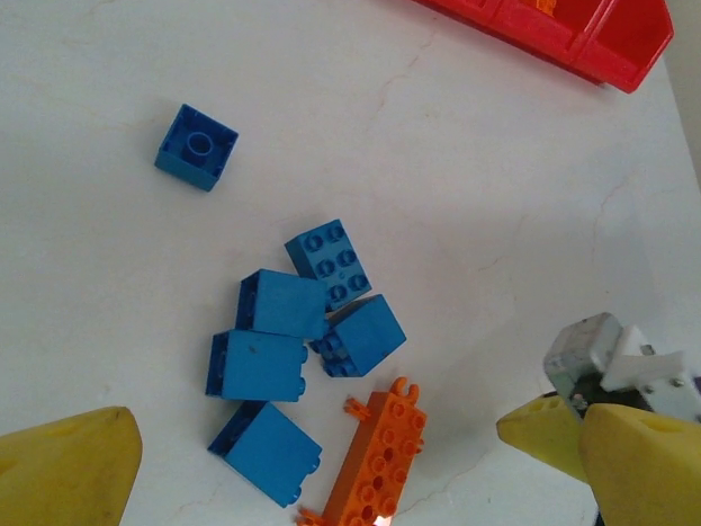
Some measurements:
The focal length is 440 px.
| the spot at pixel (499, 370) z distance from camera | 337 millimetres. |
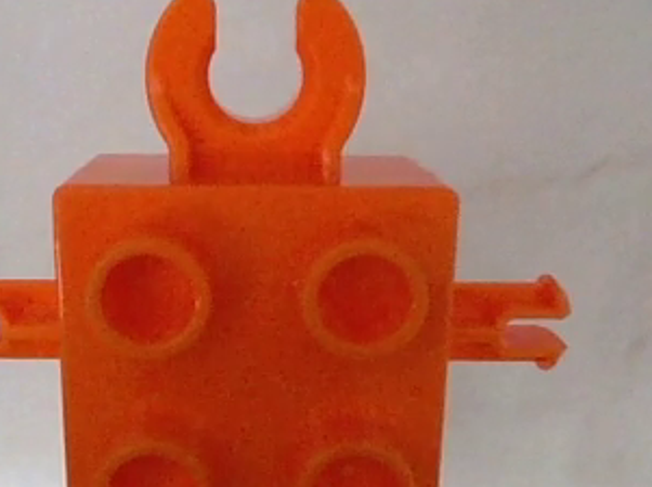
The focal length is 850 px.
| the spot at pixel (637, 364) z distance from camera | 170 millimetres. |
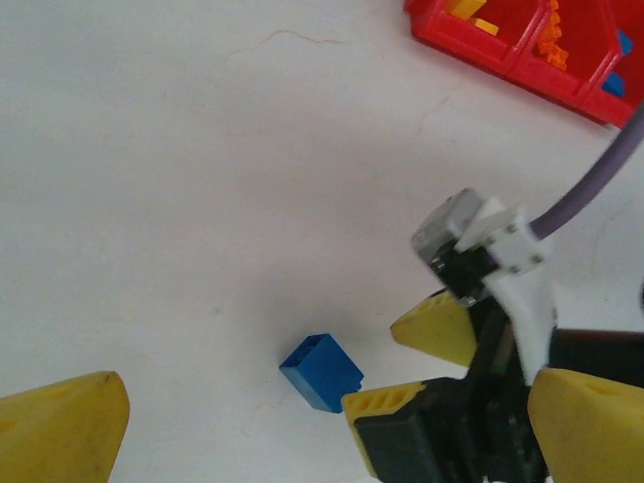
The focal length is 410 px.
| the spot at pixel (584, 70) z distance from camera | 479 millimetres. |
